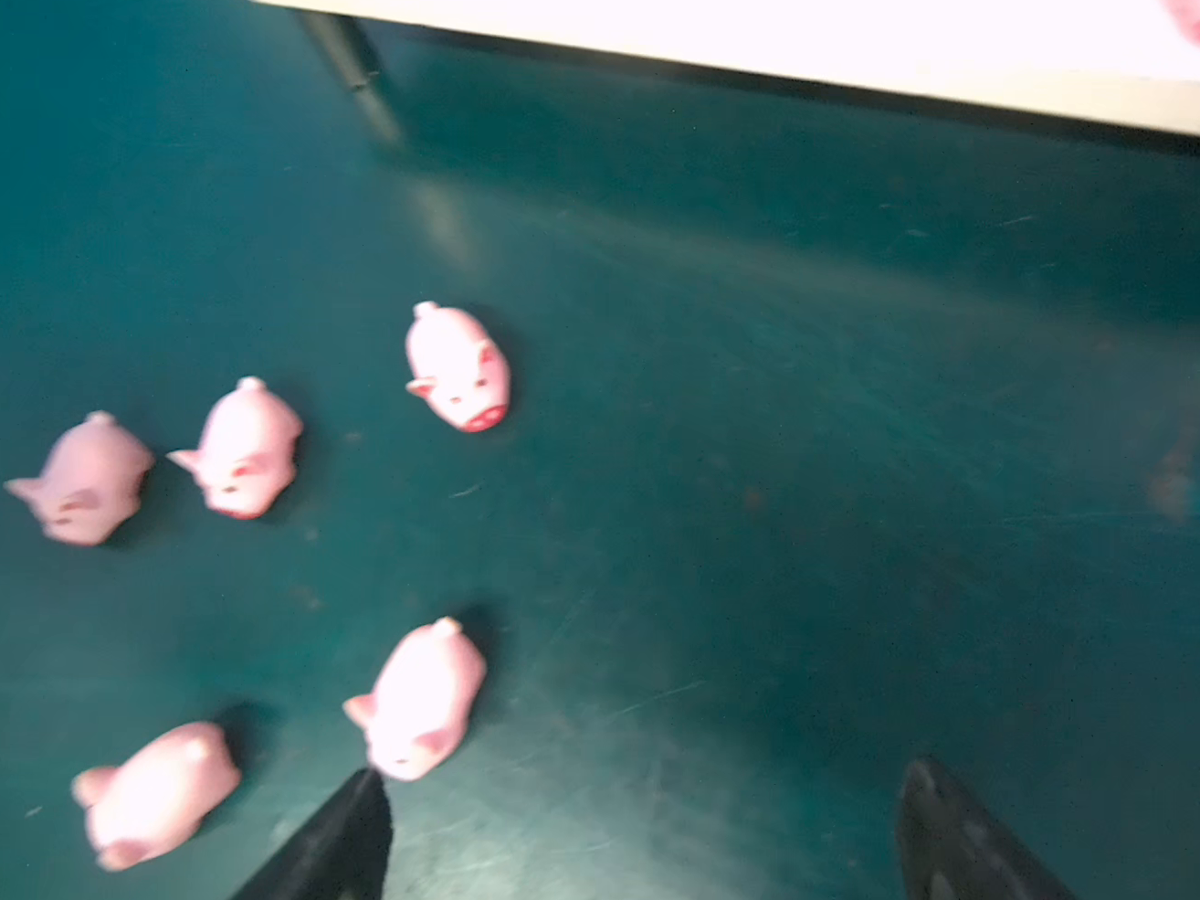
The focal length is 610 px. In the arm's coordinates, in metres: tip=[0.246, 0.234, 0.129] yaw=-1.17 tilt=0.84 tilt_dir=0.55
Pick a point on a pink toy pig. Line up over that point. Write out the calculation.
Pink toy pig: at (78, 496)
Spot straight below the gripper: (681, 742)
Error right in the image ≈ -0.235 m
Error up in the image ≈ 0.083 m
Image right, in the arm's axes = (cos(yaw), sin(yaw)) = (cos(-1.17), sin(-1.17)) = (0.390, -0.921)
Image up, in the arm's axes = (-sin(yaw), cos(yaw)) = (0.921, 0.390)
Move = error right × image right + error up × image up = -0.235 × (0.390, -0.921) + 0.083 × (0.921, 0.390) = (-0.015, 0.249) m
Goal = tip + move = (0.246, 0.234) + (-0.015, 0.249) = (0.231, 0.483) m
Distance to move = √((-0.015)² + 0.249²) = 0.249 m
Lined up before moving (within 0.02 m)? 0.249 ≥ 0.02, so no
